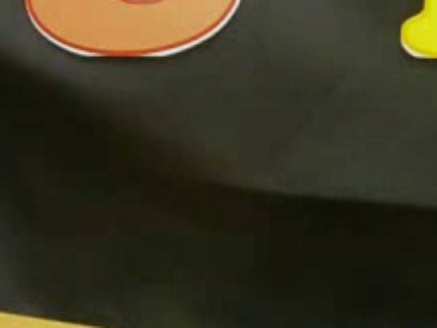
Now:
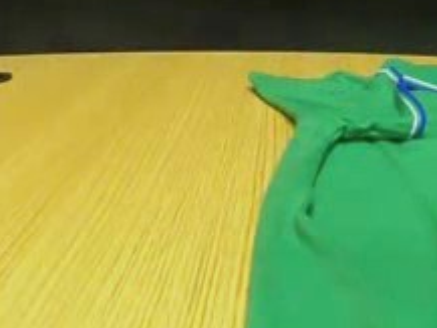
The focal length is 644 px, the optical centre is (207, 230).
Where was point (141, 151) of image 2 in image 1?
out of view
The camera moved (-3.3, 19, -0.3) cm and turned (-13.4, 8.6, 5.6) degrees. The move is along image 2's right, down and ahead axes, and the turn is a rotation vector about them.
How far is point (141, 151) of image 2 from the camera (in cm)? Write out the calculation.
In image 1: out of view, so can't triangulate
Estimated depth ≈ 37.5 cm
